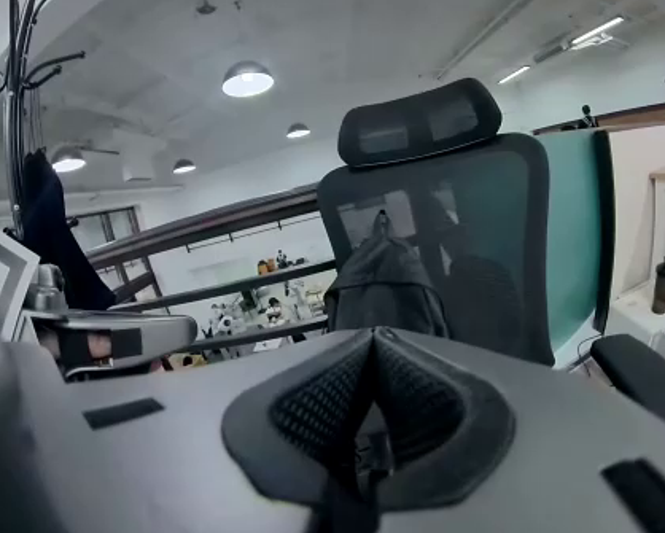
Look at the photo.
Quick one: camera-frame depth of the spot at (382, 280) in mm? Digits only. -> 394
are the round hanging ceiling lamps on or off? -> they're on
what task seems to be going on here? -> not clear, maybe handling a dark fabric item
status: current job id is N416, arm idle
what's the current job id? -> the current job id is N416.
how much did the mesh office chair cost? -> can't tell from a photo
